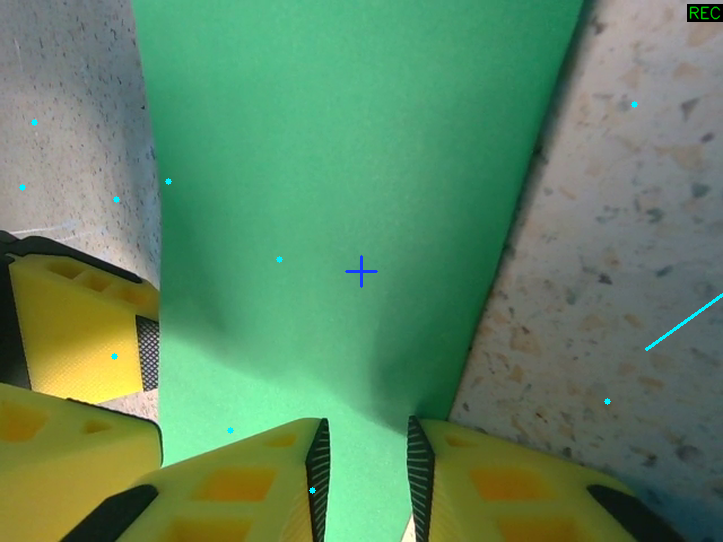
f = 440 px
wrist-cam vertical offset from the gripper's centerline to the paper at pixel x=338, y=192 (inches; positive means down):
-2
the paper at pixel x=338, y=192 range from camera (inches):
4
